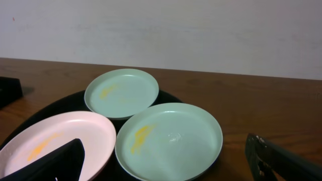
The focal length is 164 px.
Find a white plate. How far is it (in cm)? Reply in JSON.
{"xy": [56, 141], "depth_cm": 30.4}
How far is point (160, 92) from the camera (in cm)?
42.0
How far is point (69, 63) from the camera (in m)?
0.664
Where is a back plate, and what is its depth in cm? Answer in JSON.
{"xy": [121, 93], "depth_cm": 42.4}
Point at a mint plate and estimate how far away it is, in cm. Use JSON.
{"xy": [169, 141], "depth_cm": 30.0}
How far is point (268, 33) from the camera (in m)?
0.479
